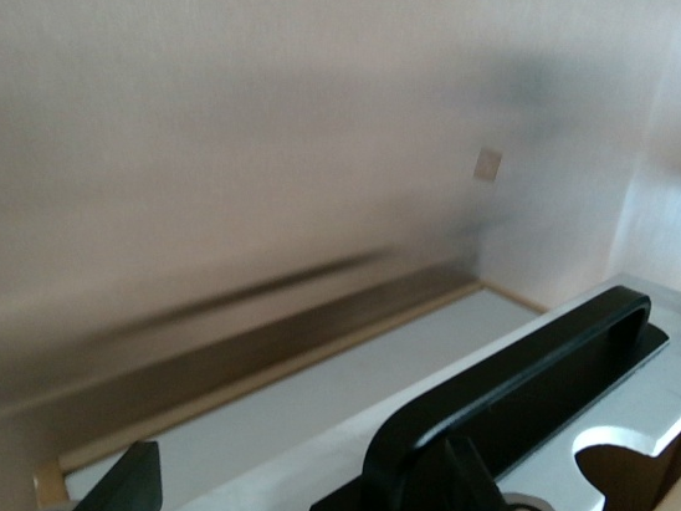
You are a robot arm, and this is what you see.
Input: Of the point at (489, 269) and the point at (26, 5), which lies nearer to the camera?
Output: The point at (26, 5).
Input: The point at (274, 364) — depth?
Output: 12.4 in.
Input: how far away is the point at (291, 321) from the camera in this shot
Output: 12.2 in.
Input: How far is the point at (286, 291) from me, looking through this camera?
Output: 11.8 in.
